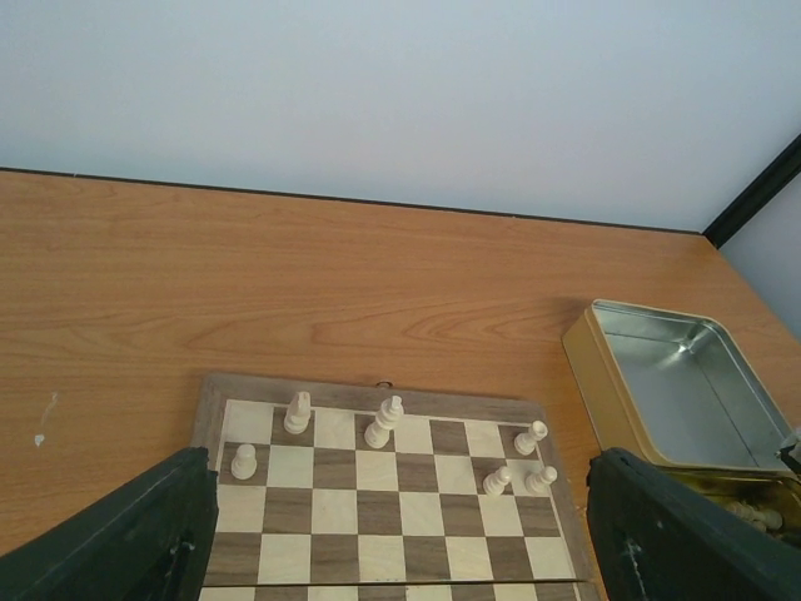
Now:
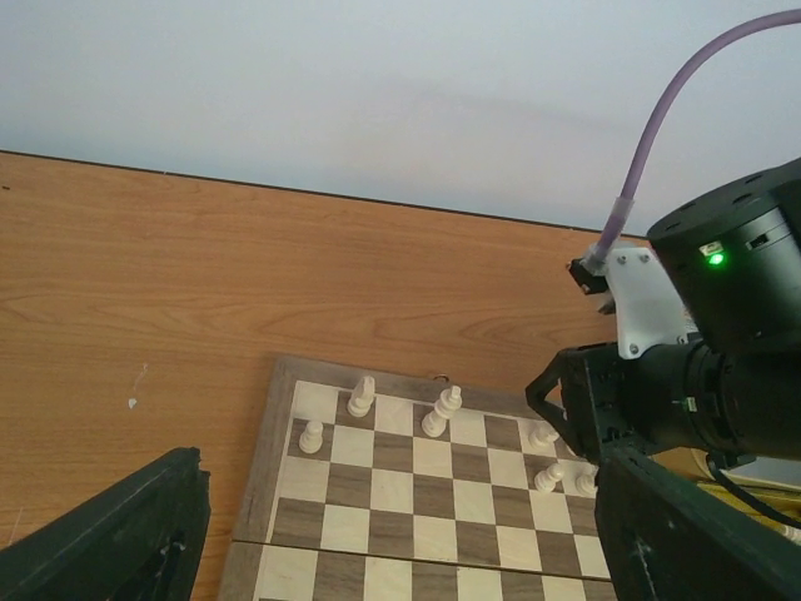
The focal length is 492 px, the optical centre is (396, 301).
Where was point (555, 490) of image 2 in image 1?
[504, 492]
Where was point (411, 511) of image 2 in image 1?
[355, 531]
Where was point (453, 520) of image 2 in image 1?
[400, 536]
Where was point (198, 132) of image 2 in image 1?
[109, 129]
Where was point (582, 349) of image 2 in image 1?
moved
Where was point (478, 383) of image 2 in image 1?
[423, 386]
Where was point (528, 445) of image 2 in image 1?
[476, 447]
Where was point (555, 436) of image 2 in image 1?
[502, 435]
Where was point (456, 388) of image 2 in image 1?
[396, 398]
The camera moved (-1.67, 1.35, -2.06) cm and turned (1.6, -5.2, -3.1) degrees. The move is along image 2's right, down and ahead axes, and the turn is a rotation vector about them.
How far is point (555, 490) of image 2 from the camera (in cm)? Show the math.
Same point in image 1: (504, 492)
Lens distortion: small
With the camera's turn undone = (504, 492) rotated by (-1.6, 5.2, 3.1) degrees = (542, 520)
Parallax in y = 520 - 490 = 30 px
Pixels from centre = 520 - 301 = 219 px
Depth = (focal length * move down - pixels from centre * move ahead) / parallax = (492 * 1.35 - 219 * (-2.06)) / 30 = (664.2 - (-451.14)) / 30 = 1115.34 / 30 = 37.2 cm
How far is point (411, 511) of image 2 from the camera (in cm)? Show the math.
Same point in image 1: (355, 531)
Lens distortion: small
With the camera's turn undone = (355, 531) rotated by (-1.6, 5.2, 3.1) degrees = (387, 545)
Parallax in y = 545 - 511 = 34 px
Pixels from centre = 545 - 301 = 244 px
Depth = (focal length * move down - pixels from centre * move ahead) / parallax = (492 * 1.35 - 244 * (-2.06)) / 34 = (664.2 - (-502.64)) / 34 = 1166.84 / 34 = 34.3 cm
